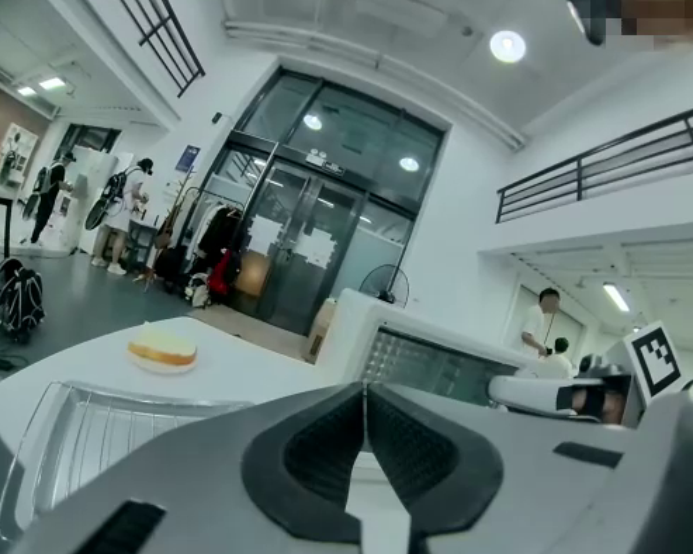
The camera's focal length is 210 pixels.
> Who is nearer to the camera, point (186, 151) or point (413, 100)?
Point (186, 151)
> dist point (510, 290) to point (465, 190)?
About 192 centimeters
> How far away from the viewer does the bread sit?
About 34 centimeters
